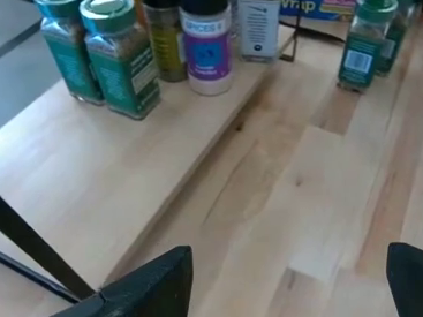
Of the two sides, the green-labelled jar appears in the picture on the left.
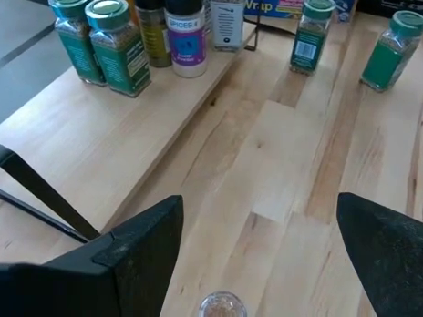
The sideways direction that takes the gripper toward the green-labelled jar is right.
